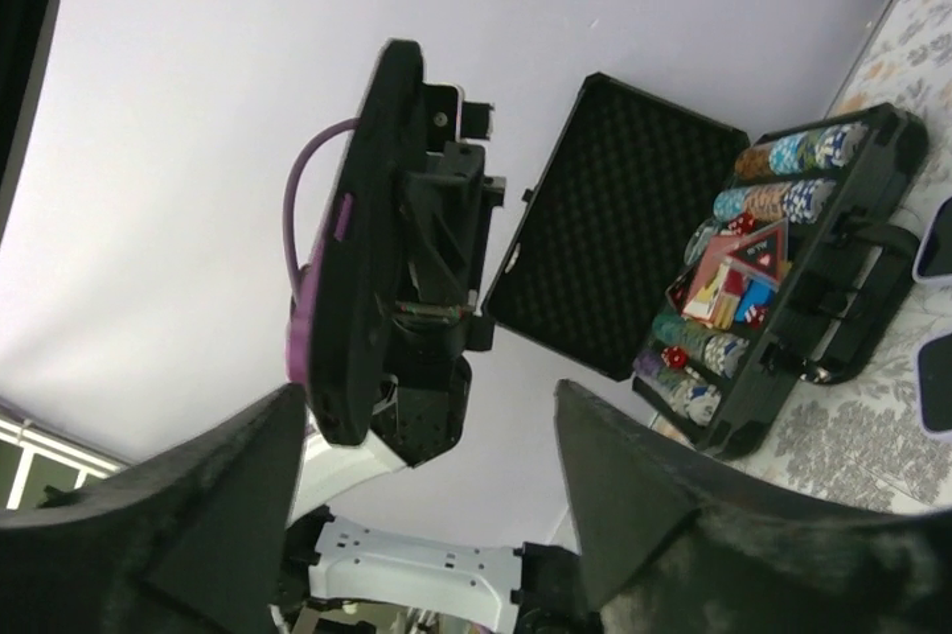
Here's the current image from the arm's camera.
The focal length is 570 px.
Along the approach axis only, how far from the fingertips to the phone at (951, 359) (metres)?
Approx. 0.135 metres
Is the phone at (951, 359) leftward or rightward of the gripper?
Right
